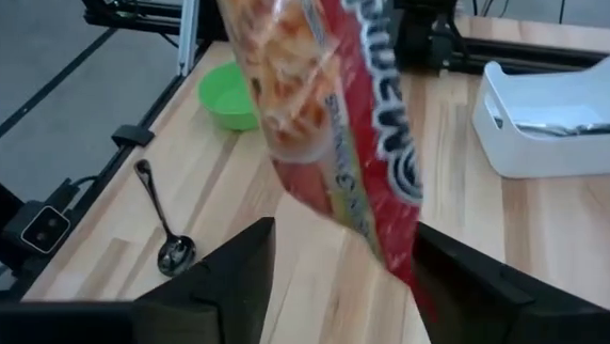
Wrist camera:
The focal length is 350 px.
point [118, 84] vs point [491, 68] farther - point [118, 84]
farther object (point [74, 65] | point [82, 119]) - point [74, 65]
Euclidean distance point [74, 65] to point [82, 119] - 0.52 meters
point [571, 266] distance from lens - 0.36 meters
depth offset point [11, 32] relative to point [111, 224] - 1.89 meters
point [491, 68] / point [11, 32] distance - 3.00 meters
